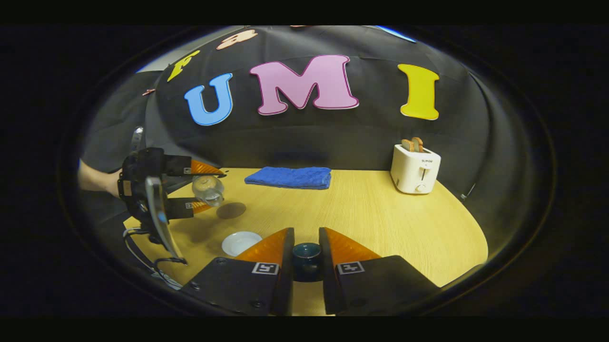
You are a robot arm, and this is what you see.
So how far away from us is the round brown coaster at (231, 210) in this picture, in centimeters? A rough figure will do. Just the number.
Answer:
42
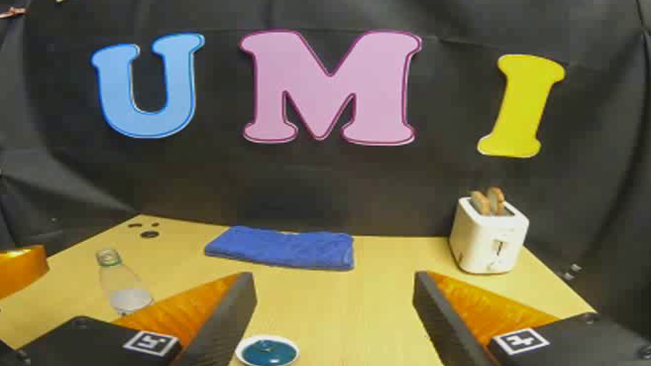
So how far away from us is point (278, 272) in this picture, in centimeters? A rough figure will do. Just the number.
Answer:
62
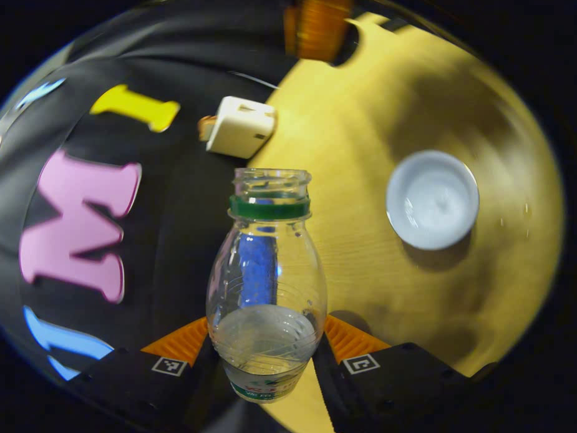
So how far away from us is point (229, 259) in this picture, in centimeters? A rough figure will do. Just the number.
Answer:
8
